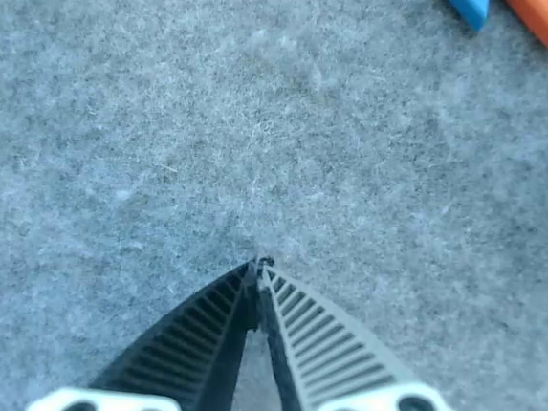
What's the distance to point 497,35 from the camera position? 131mm.
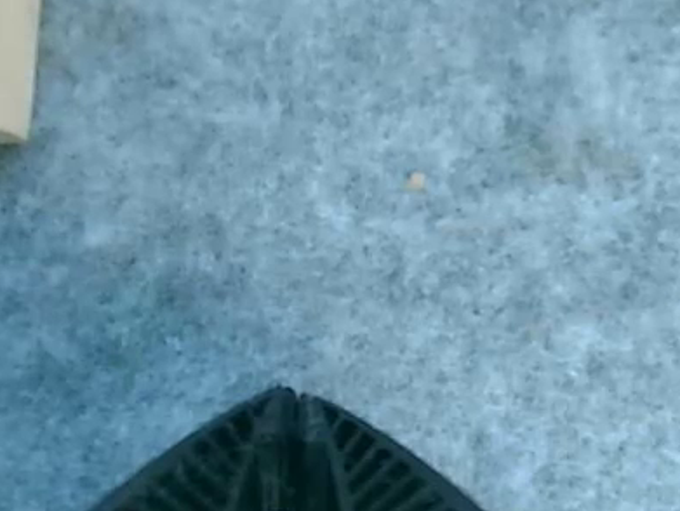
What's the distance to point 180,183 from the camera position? 134mm.
